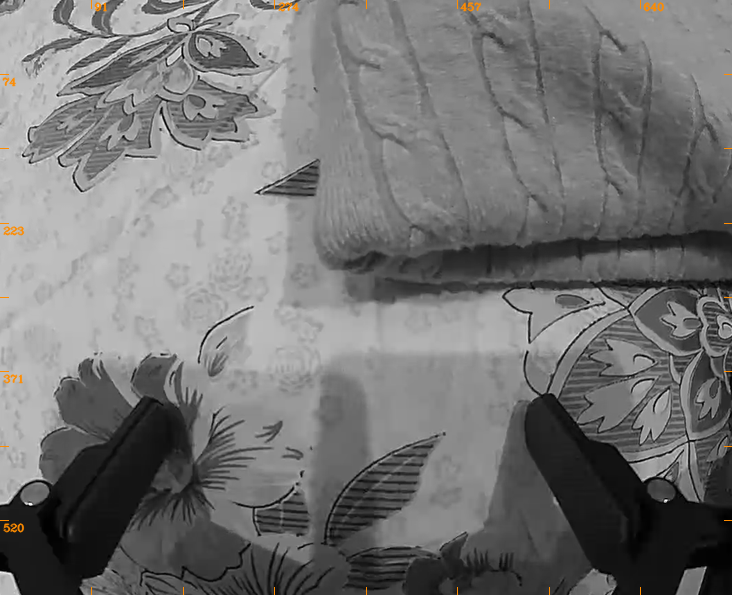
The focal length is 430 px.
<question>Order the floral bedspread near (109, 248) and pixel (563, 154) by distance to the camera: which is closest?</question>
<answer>Pixel (563, 154)</answer>
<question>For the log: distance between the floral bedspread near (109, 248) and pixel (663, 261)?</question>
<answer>14.7 centimeters</answer>
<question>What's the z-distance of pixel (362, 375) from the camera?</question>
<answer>9.4 centimeters</answer>
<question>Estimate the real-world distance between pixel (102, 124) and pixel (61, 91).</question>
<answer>3.5 centimeters</answer>
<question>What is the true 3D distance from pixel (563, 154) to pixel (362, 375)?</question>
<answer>6.3 centimeters</answer>
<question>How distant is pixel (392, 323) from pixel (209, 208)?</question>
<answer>5.5 centimeters</answer>
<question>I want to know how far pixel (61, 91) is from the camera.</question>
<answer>11.4 centimeters</answer>
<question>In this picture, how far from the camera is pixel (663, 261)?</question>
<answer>9.2 centimeters</answer>
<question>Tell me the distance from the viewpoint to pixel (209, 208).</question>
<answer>10.3 centimeters</answer>
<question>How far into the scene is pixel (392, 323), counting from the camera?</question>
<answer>9.7 centimeters</answer>
